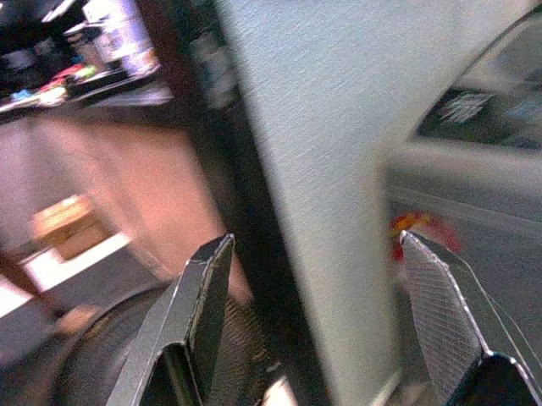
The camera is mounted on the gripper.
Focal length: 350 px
Estimate the distance from the camera to the spot at [298, 228].
=> about 499 millimeters
I'd like the distance from the camera to the spot at [408, 220].
=> about 414 millimeters
Now find how far the spot at [408, 220] is from the spot at [363, 112].
=> about 191 millimeters
